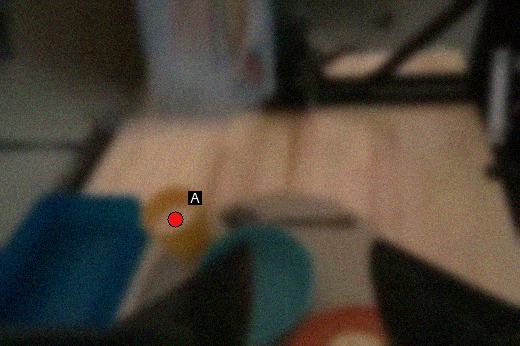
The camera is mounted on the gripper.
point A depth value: 49.8 centimeters.
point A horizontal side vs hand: Left.
